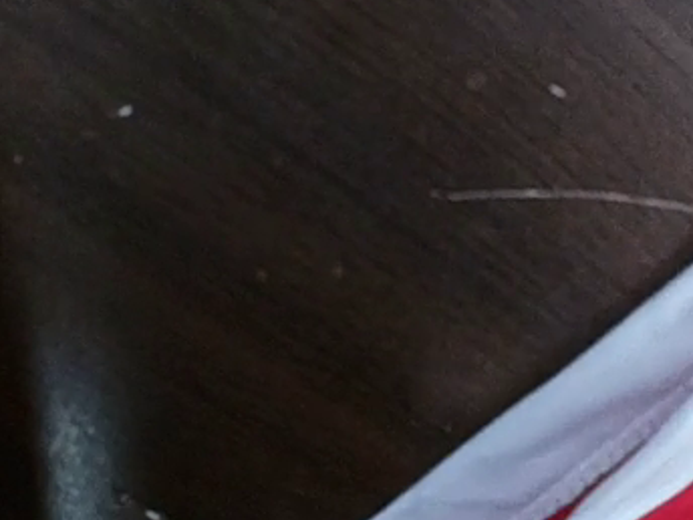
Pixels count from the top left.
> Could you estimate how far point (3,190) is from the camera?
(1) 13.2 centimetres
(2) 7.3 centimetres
2
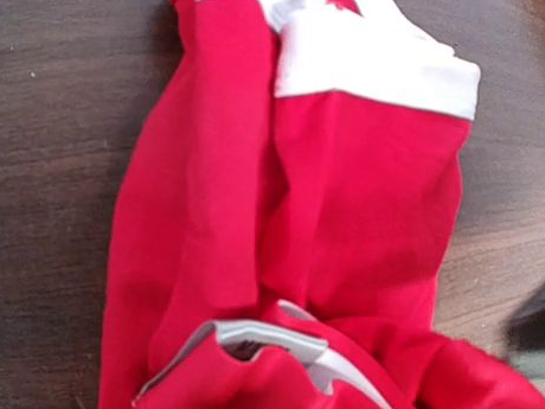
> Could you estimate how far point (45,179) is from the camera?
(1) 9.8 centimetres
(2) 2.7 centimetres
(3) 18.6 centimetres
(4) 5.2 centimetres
1
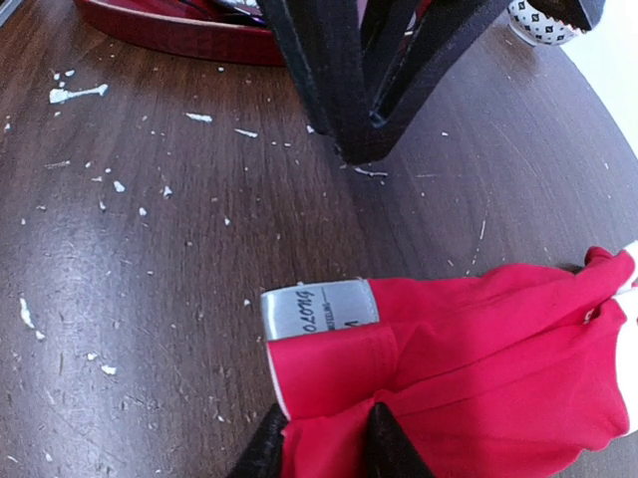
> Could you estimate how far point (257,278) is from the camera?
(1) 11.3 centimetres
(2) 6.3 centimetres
1
